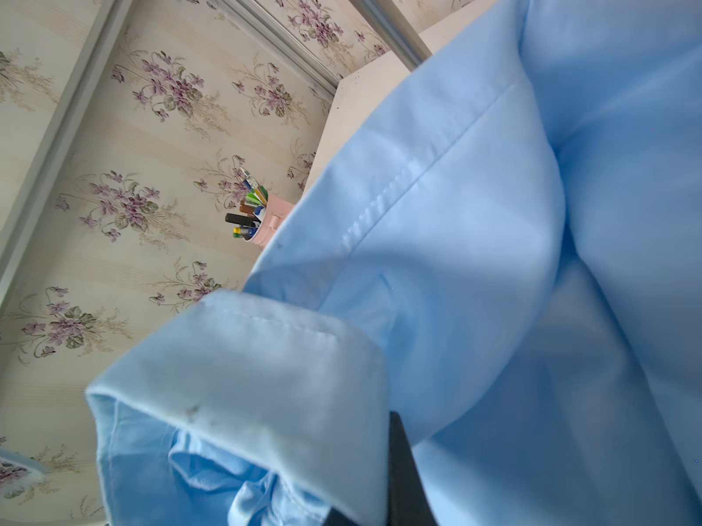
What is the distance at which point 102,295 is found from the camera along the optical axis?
23.03 inches

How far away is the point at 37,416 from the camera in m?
0.555

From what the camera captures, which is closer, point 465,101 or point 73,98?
point 465,101

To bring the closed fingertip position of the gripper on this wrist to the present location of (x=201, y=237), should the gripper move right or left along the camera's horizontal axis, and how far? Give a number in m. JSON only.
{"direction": "left", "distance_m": 0.323}

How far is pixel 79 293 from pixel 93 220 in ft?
0.397

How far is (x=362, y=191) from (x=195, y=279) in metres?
0.650

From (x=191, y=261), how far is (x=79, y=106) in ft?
0.944

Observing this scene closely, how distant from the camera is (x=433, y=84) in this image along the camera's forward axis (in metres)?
0.104

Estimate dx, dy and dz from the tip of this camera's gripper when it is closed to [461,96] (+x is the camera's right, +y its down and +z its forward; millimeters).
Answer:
(30, -106, 6)

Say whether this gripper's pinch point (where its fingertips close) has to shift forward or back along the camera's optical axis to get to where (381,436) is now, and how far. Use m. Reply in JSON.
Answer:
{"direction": "back", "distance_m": 0.017}

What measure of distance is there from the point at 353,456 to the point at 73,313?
69.3 centimetres

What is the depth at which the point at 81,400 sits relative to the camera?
0.586m

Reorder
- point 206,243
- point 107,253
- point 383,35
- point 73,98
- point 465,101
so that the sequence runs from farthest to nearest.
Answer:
point 206,243
point 107,253
point 73,98
point 383,35
point 465,101

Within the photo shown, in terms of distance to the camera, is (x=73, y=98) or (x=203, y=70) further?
(x=203, y=70)

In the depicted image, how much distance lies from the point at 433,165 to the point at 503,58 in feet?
0.135

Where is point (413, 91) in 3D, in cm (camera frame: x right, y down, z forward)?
(2.3, -5.9, 10.6)

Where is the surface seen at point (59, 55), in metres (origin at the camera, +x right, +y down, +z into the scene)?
(-0.462, -0.311, 0.518)

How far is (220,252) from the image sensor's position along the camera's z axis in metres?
0.685

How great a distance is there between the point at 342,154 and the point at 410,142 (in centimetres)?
2.6

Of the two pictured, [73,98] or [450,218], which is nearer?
[450,218]

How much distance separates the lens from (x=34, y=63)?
19.91 inches

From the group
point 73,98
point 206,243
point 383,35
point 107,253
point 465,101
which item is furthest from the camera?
point 206,243

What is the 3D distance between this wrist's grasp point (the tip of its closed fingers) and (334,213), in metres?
0.071

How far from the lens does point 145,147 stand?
595 millimetres

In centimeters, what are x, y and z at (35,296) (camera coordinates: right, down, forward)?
(-51.4, 5.2, 53.8)

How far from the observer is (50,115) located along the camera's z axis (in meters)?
0.521

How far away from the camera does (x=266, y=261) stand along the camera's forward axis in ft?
0.387
